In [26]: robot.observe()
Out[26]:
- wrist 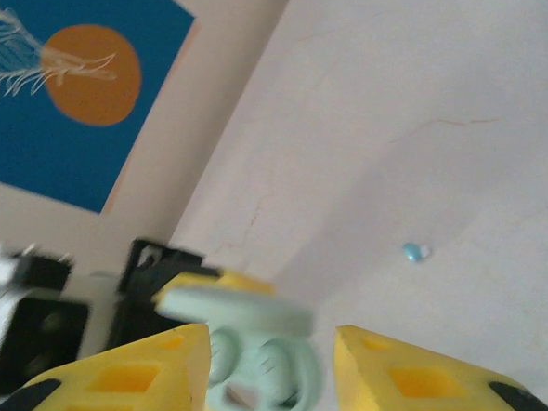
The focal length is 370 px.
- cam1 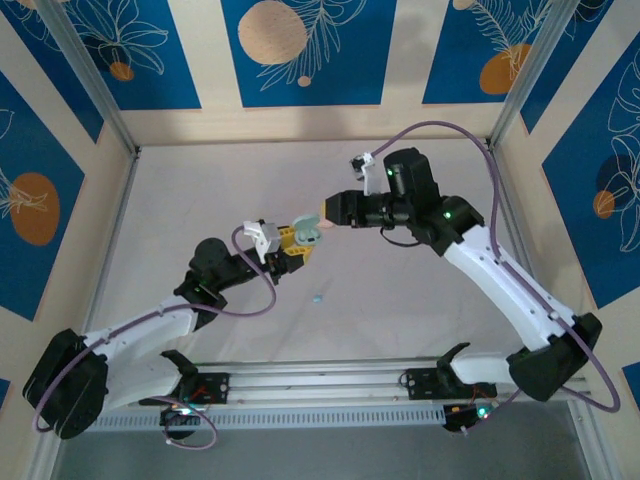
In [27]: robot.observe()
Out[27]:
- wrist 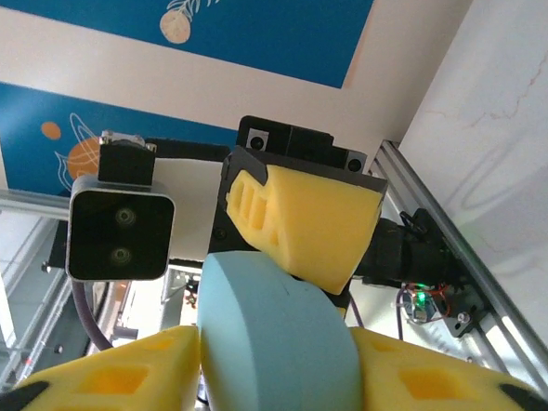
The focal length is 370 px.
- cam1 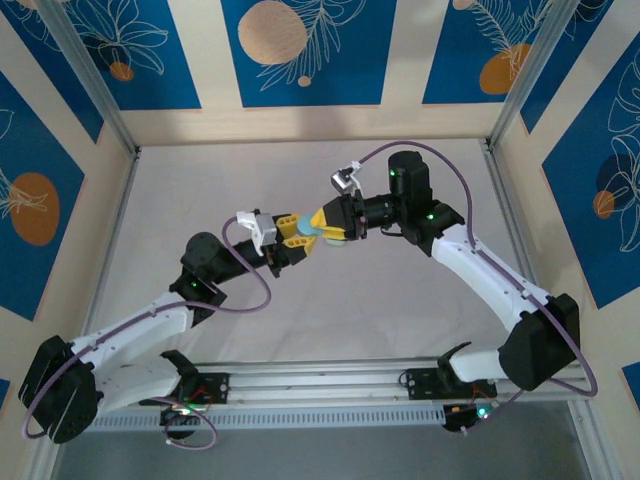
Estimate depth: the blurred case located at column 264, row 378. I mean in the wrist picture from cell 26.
roughly 0.134 m
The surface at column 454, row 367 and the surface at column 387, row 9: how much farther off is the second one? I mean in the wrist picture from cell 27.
roughly 0.538 m
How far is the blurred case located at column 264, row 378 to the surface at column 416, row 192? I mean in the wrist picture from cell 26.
roughly 0.339 m
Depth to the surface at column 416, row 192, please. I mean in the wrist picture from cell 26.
roughly 0.419 m
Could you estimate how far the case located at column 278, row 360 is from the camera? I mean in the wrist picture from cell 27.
roughly 0.067 m
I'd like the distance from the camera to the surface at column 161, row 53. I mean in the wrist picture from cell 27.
roughly 0.620 m
